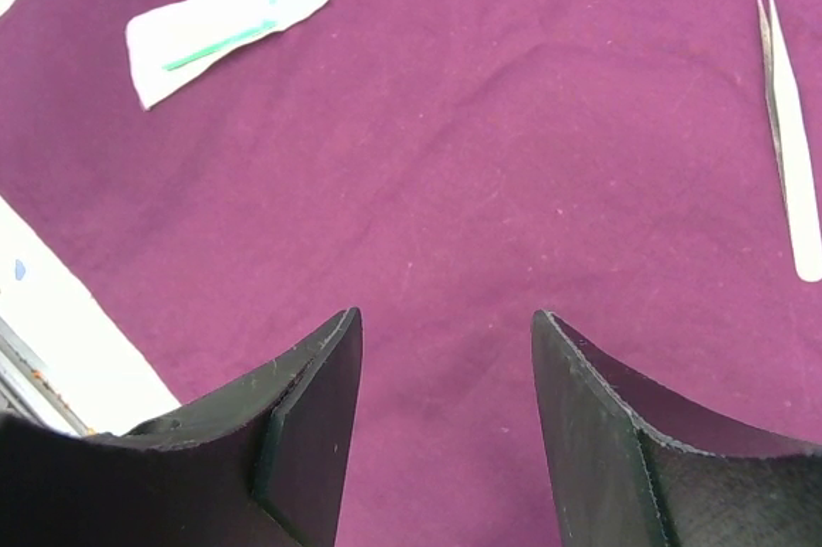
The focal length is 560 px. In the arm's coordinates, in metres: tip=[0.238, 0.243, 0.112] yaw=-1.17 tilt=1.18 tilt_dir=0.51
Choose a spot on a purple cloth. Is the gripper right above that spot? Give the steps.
Purple cloth: at (506, 131)
Where the gripper would land: (506, 360)
Error right in the picture ≈ 0.005 m
Error up in the picture ≈ 0.106 m
Picture right, in the arm's axes = (cos(yaw), sin(yaw)) = (cos(-1.17), sin(-1.17)) = (0.390, -0.921)
Picture up, in the arm's axes = (-sin(yaw), cos(yaw)) = (0.921, 0.390)
Move = error right × picture right + error up × picture up = 0.005 × (0.390, -0.921) + 0.106 × (0.921, 0.390) = (0.100, 0.037) m
Target = tip + move = (0.238, 0.243) + (0.100, 0.037) = (0.338, 0.280) m
Distance to move = √(0.100² + 0.037²) = 0.107 m
Lined up (within 0.02 m)? 0.107 ≥ 0.02, so no
